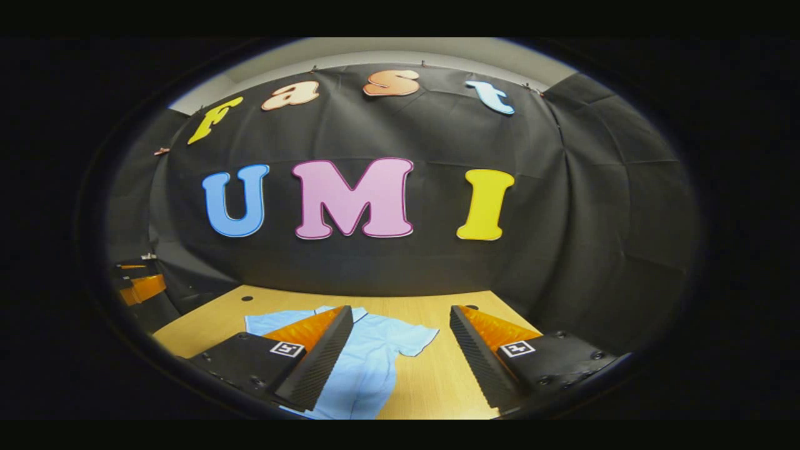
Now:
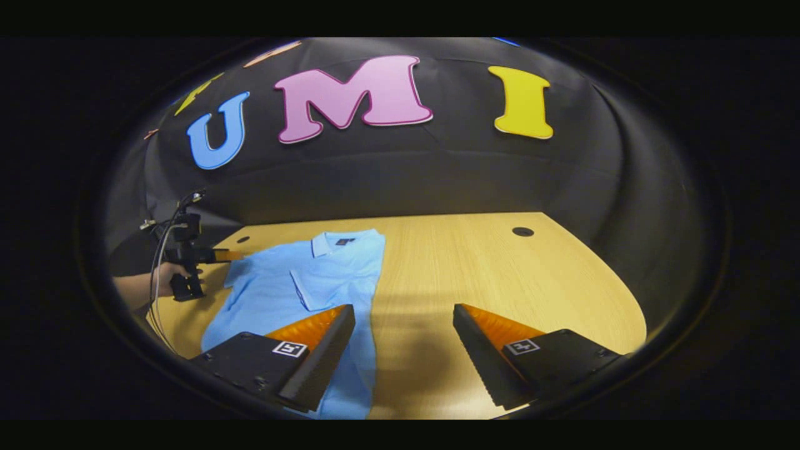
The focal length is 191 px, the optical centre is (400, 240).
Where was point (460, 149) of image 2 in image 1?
[428, 252]
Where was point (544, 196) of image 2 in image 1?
[492, 278]
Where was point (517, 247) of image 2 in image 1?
hidden
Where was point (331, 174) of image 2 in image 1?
[331, 263]
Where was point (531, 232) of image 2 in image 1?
[477, 308]
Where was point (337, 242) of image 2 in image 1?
hidden
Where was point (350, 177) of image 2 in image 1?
[345, 268]
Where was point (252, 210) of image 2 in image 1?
[252, 274]
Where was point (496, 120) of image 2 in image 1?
[458, 229]
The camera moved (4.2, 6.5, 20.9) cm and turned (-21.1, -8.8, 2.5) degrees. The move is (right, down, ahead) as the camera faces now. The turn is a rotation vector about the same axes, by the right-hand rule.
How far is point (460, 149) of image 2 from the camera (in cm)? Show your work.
Match in image 1: (428, 252)
Lens distortion: too large to triangulate
Estimated depth ~ 40.3 cm
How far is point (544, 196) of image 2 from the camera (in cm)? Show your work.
Match in image 1: (492, 278)
Lens distortion: too large to triangulate
Estimated depth ~ 47.4 cm
